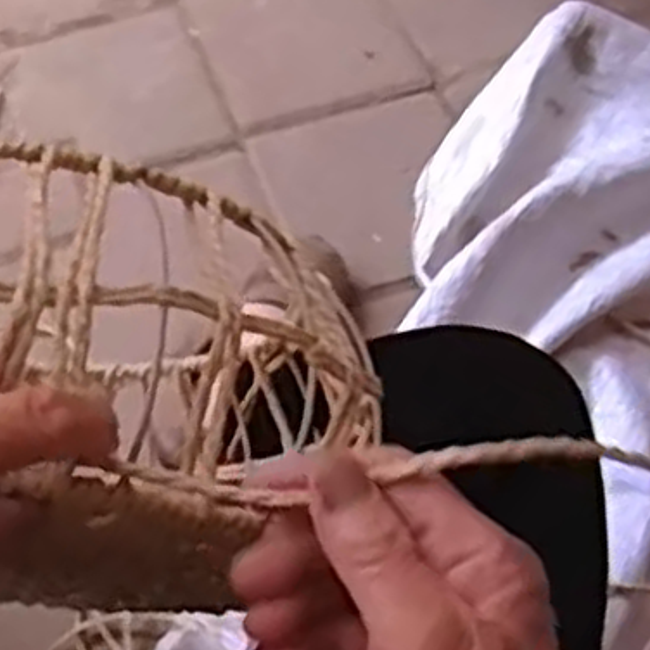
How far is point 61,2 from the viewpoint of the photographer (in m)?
1.188

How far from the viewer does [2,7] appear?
1179 mm

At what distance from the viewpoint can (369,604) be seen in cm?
31.9

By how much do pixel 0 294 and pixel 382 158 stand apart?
2.590ft

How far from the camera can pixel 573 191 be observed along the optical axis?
1010mm

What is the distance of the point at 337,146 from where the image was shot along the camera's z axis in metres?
1.105

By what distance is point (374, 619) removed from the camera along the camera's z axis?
0.317m

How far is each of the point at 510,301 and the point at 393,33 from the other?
1.172ft

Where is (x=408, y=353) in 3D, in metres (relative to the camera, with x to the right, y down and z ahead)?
(0.038, 0.012, 0.535)

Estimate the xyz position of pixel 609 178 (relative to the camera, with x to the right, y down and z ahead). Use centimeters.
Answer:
(24.6, -12.8, 102.1)

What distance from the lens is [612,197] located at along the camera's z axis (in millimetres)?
1040

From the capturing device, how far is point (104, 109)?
1118mm

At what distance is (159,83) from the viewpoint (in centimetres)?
113.8

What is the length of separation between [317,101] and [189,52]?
147 mm

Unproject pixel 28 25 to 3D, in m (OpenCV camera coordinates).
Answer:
(-0.311, -0.315, 1.169)
